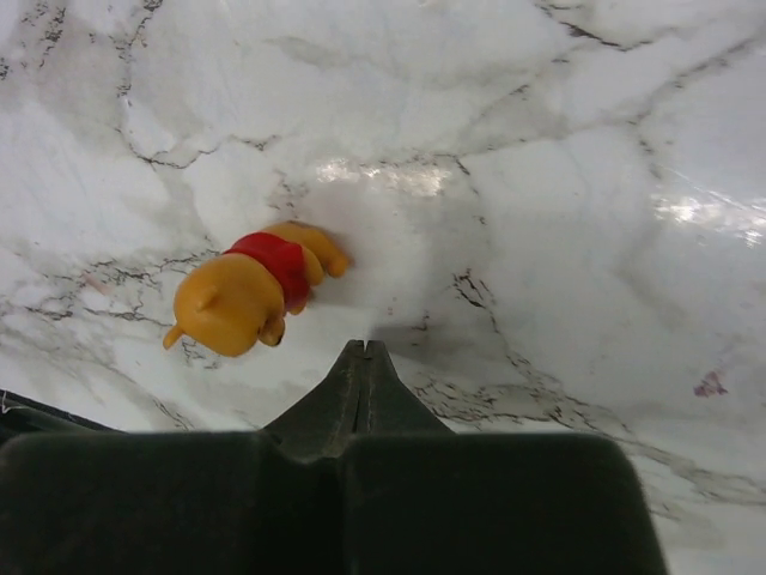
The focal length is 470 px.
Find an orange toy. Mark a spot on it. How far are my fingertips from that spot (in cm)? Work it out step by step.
Where the fingertips would meet: pixel (366, 352), depth ≈ 14.9 cm
Orange toy: pixel (232, 302), depth ≈ 11.0 cm
Ahead = object depth − fingertip depth = 11.0 − 14.9 = -3.9 cm
Right of the fingertips ≈ -3.0 cm
Down from the fingertips ≈ -1.7 cm
Distance = √(ahead² + right² + down²) = √((-3.9)² + (-3.0)² + (-1.7)²) = 5.2 cm
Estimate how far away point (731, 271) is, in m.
0.111
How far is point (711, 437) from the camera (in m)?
0.133
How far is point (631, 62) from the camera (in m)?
0.099
